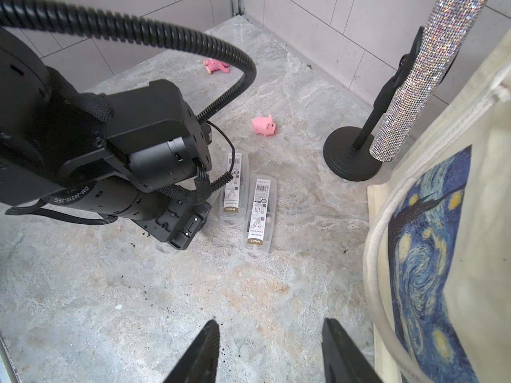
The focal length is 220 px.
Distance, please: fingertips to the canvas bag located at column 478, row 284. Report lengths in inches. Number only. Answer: 5.3
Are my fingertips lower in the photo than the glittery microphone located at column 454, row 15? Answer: yes
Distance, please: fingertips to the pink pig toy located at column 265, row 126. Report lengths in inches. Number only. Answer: 15.4
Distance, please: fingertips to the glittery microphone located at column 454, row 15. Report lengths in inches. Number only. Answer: 11.2
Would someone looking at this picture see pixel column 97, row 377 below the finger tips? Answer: yes
